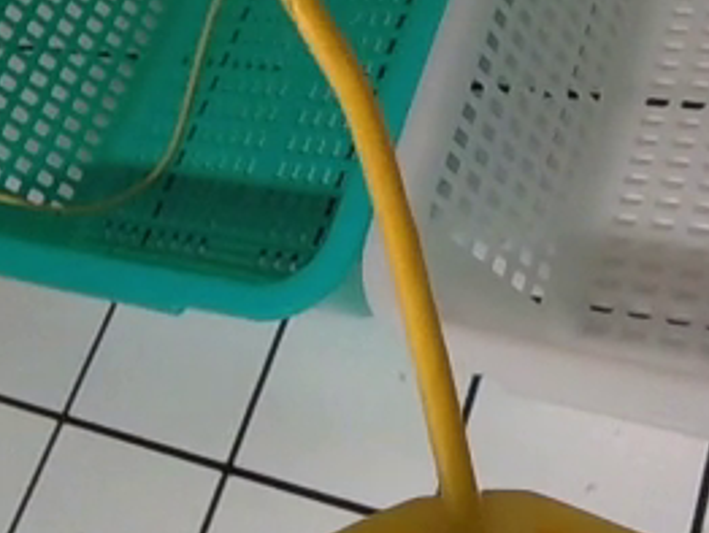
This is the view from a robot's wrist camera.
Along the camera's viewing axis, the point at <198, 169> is 22 inches out.
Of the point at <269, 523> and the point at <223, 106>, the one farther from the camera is the point at <223, 106>.
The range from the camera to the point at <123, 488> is 20 inches.
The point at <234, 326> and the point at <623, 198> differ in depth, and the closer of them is the point at <623, 198>.
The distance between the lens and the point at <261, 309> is 15 inches.
